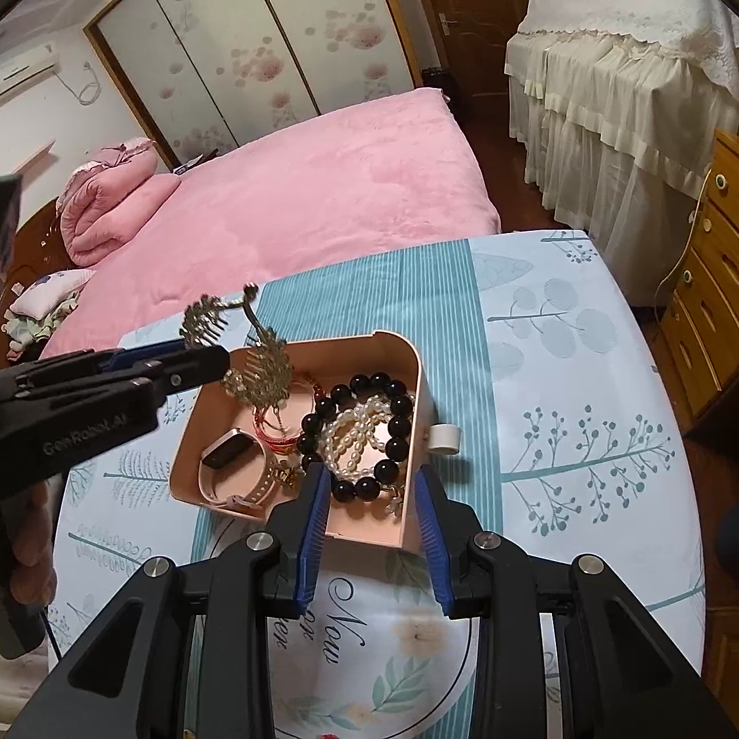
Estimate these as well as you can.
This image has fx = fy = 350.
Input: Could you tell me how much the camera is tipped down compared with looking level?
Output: 51°
